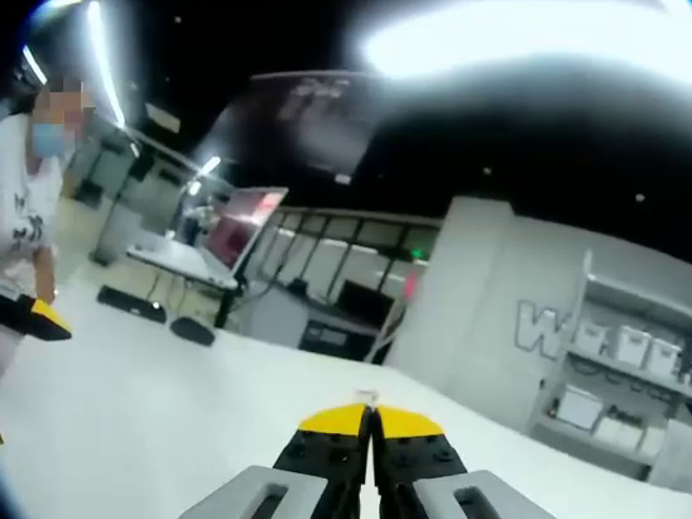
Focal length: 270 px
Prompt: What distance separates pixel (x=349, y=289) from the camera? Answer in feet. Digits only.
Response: 11.8

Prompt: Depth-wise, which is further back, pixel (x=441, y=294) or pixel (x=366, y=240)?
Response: pixel (x=366, y=240)

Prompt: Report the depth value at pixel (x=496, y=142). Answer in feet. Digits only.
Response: 6.8

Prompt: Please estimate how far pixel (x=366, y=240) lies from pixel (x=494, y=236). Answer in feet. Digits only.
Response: 7.4

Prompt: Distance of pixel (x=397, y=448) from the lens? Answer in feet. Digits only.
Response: 0.2

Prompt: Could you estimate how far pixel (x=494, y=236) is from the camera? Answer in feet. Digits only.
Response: 8.4

